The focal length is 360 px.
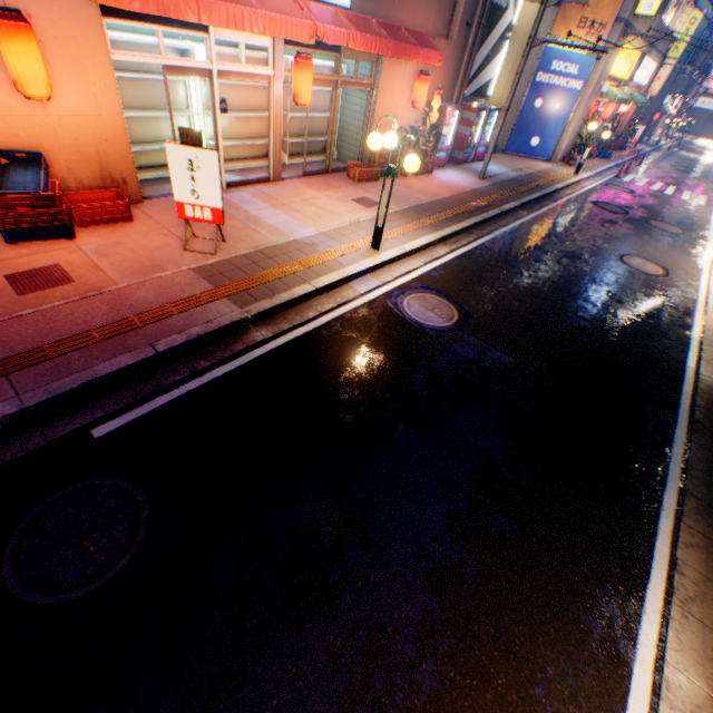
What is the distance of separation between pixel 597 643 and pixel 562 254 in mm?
9463

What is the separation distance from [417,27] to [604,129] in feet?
70.0

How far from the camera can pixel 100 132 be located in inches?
256

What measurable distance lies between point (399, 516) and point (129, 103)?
33.7 ft

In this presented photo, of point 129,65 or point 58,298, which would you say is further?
point 129,65

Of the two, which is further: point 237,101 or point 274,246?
point 237,101

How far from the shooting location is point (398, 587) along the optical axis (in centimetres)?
319

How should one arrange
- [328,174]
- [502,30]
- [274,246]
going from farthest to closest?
1. [502,30]
2. [328,174]
3. [274,246]

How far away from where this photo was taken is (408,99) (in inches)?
475

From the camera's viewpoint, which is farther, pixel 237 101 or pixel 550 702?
pixel 237 101

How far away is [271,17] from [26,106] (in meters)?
4.49

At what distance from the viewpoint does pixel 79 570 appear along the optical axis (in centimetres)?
291

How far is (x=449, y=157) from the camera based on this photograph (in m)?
15.2

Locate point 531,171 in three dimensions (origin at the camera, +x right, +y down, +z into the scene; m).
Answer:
(8.38, -8.86, 17.03)

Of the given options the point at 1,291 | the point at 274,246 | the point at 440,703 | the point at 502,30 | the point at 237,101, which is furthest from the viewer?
the point at 502,30

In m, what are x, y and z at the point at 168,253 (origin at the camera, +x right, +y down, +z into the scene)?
(-3.34, -1.84, 6.35)

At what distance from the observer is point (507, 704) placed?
2721 mm

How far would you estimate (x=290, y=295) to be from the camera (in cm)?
597

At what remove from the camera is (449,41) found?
40.5ft

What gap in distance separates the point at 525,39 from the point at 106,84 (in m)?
18.4

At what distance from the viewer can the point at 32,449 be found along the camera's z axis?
3578 mm

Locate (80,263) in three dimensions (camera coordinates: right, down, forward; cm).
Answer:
(-441, -149, 571)

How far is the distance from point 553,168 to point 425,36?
1109 cm
